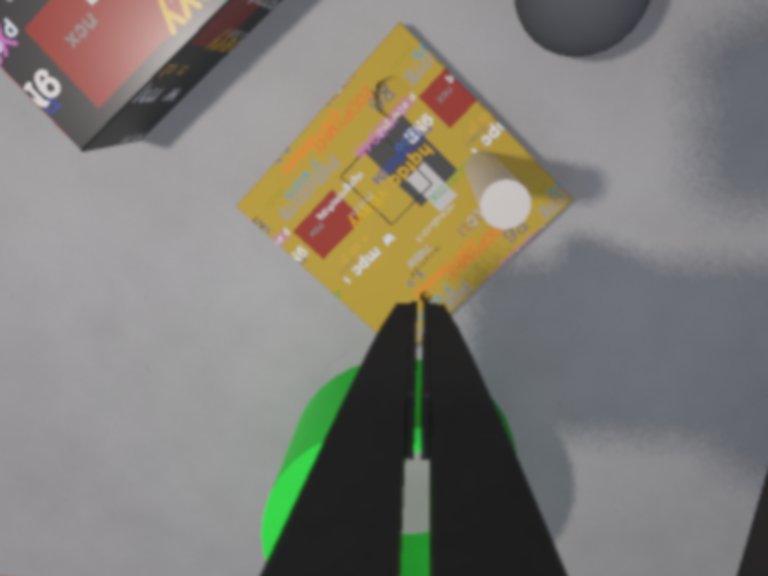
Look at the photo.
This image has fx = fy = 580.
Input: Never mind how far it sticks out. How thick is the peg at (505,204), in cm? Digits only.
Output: 1.2
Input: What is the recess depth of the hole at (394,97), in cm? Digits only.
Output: 0.4
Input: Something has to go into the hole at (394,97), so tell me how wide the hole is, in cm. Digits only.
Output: 1.4
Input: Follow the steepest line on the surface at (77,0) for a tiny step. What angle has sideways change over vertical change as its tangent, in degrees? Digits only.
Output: 90
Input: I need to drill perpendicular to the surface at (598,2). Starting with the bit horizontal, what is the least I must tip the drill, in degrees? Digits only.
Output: 69
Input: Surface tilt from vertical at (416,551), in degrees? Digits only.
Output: 0
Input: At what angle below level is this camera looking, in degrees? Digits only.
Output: 70
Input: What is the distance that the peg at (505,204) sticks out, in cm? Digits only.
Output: 6.4
